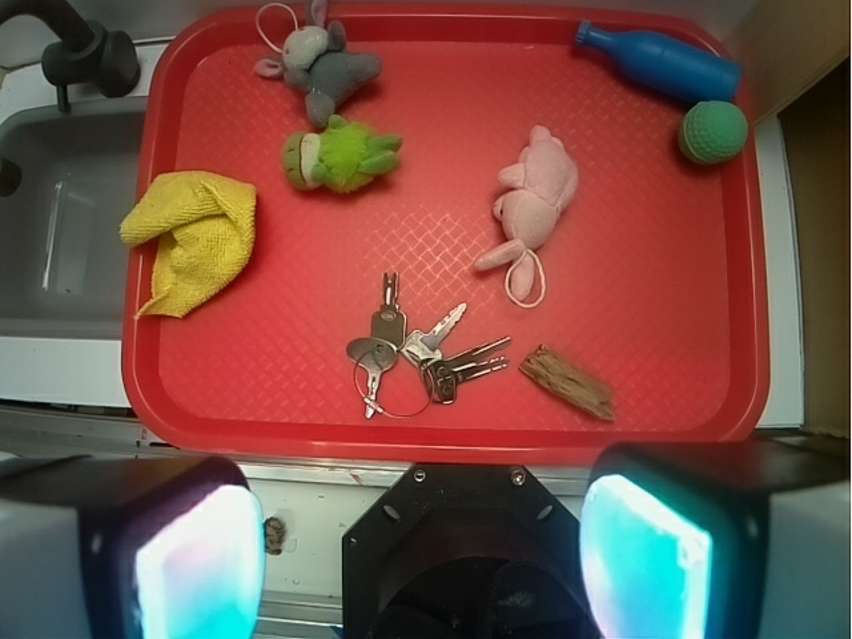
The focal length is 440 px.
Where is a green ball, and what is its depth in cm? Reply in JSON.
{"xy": [712, 131], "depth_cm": 26.3}
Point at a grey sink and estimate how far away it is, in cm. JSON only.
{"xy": [59, 238], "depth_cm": 31.5}
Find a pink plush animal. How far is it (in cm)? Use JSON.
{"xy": [535, 200], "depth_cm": 26.0}
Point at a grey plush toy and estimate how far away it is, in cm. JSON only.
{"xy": [325, 69], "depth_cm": 28.2}
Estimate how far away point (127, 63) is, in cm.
30.9
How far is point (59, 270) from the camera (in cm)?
31.3
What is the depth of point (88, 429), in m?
0.301
